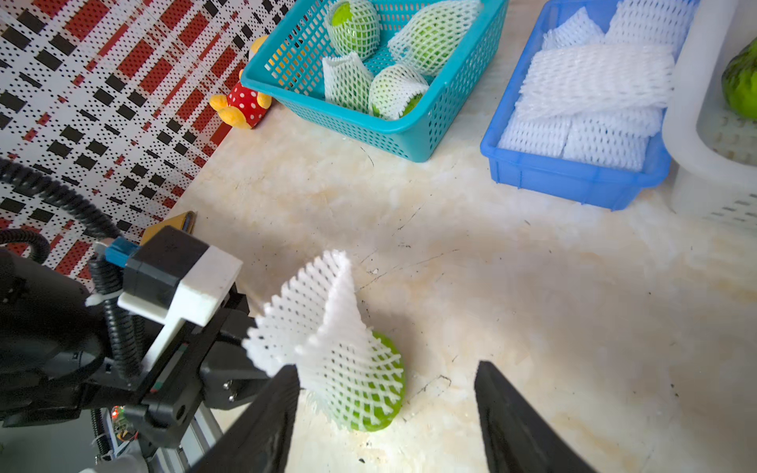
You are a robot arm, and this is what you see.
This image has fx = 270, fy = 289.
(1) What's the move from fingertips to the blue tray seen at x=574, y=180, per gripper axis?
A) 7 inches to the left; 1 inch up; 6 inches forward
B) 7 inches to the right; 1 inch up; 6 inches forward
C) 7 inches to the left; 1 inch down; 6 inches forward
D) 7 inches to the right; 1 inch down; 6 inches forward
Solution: B
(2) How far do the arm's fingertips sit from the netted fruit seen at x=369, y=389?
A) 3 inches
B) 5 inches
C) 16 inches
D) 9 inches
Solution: B
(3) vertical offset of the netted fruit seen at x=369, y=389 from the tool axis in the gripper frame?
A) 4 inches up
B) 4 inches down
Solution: B
